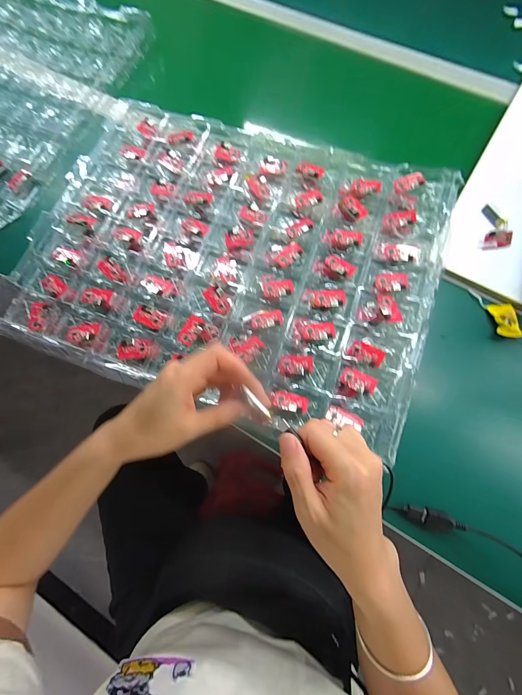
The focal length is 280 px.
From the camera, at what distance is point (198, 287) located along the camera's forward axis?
14.01 inches

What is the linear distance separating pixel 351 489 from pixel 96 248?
1.286 feet

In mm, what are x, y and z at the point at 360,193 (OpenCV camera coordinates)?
(129, -199, 390)

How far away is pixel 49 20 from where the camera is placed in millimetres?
520

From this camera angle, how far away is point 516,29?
55.8 cm

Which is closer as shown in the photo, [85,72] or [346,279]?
[346,279]

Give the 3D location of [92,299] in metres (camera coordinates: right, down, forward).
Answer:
(-0.204, -0.056, 0.337)

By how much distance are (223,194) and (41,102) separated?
371 mm

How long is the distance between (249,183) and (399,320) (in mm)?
268

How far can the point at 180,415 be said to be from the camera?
0.664 feet

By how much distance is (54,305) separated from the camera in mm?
335

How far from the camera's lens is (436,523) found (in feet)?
0.909

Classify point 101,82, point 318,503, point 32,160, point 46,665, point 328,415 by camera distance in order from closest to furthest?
point 318,503 < point 328,415 < point 32,160 < point 101,82 < point 46,665

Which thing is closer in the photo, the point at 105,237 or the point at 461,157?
the point at 105,237

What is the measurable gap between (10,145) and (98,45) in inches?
9.60

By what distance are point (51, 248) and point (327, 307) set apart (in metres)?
0.359

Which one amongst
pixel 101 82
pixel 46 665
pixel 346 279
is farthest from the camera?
pixel 46 665

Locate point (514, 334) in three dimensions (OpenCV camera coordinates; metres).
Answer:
(0.295, -0.013, 0.346)

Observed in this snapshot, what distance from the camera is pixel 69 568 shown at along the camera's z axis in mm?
841

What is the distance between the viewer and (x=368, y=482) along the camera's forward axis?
0.588 ft

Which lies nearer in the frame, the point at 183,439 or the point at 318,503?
the point at 318,503

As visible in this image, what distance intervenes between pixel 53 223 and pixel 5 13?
0.493 metres

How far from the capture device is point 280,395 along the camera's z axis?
0.304m
